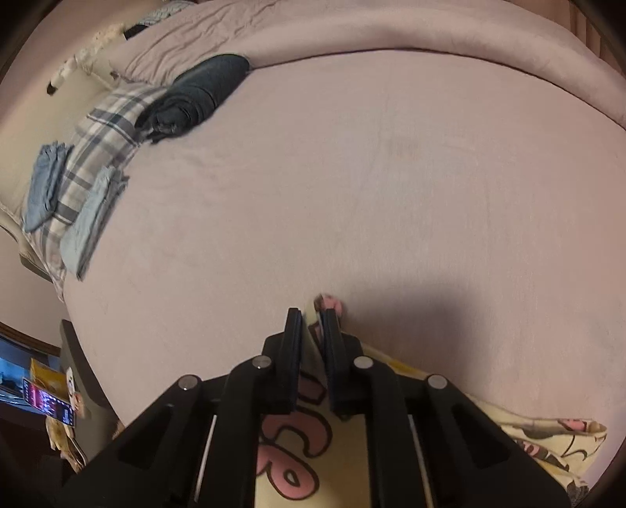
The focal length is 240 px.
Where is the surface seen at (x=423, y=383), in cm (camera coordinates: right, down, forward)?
(4.0, 4.5, 7.1)

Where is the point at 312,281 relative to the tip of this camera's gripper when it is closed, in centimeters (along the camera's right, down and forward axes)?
(-0.2, -2.0, 3.5)

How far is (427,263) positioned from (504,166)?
127 millimetres

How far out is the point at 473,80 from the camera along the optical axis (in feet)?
0.687

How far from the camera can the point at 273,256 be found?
7.22 inches

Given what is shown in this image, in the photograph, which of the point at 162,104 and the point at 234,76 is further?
the point at 234,76

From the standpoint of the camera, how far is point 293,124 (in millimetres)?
258

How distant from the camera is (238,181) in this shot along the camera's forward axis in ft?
0.785

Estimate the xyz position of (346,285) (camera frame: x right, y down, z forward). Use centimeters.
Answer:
(2.1, 1.9, 15.5)

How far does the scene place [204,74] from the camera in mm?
332

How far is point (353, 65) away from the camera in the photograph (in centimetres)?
30.0

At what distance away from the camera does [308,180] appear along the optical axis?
0.679 ft

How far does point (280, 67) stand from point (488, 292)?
0.534 meters

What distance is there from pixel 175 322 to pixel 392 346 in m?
0.180

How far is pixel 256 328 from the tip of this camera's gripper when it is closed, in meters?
0.054

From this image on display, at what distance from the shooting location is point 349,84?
27.1 cm

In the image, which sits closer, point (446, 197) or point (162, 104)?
point (446, 197)

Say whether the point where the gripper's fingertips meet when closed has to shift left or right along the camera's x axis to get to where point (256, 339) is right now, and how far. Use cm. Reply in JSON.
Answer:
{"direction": "left", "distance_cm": 4.0}

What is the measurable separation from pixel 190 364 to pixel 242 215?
0.461ft

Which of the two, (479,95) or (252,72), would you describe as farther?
(252,72)

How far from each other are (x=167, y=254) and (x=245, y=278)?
0.120m

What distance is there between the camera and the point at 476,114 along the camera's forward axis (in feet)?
0.604

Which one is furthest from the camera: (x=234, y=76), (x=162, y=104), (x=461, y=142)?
(x=234, y=76)

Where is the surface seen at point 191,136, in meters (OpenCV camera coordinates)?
(-0.217, -0.215, 0.352)

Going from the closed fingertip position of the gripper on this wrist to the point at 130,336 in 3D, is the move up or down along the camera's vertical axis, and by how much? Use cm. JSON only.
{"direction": "down", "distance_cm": 5.3}

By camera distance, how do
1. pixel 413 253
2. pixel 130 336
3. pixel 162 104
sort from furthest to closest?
pixel 162 104 > pixel 130 336 > pixel 413 253

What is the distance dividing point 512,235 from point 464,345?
0.286ft
